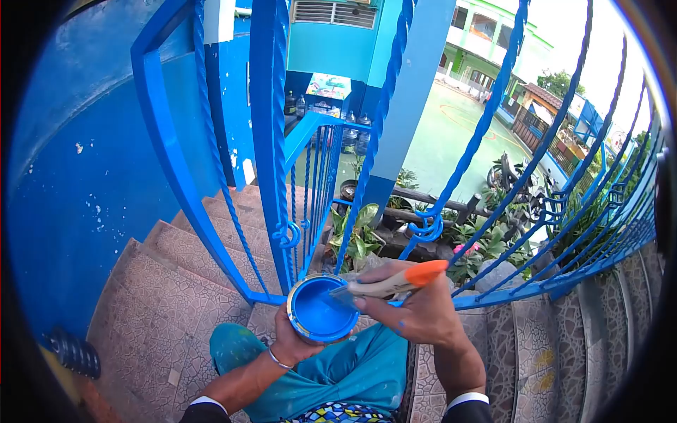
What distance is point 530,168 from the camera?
0.673ft

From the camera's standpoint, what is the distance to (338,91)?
3317 millimetres

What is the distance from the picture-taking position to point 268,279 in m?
1.289

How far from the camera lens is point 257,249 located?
156.7 centimetres

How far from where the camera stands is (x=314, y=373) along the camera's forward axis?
526 millimetres

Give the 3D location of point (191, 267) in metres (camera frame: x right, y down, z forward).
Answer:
(-1.077, 0.448, 1.237)

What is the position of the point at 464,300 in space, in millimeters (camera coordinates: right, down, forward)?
(382, 296, 546)

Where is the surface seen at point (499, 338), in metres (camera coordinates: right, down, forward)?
(0.572, 0.484, 0.508)

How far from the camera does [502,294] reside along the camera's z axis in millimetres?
506

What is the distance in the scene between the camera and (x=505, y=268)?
72.1cm

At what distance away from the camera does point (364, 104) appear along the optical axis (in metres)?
4.412

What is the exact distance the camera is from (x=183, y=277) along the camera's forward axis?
3.326 ft
